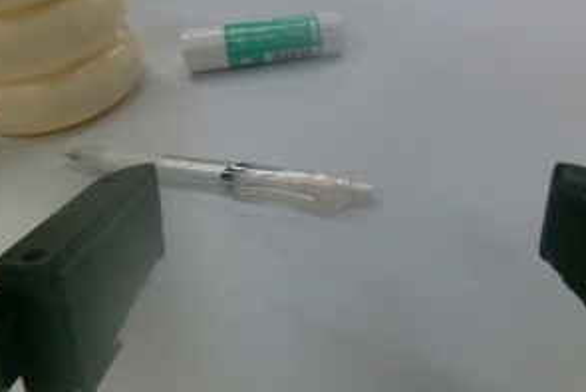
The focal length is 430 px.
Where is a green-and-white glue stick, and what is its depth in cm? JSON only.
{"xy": [263, 40], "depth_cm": 25.3}
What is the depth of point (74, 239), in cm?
6.6
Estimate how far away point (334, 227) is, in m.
0.170
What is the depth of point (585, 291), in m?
0.082
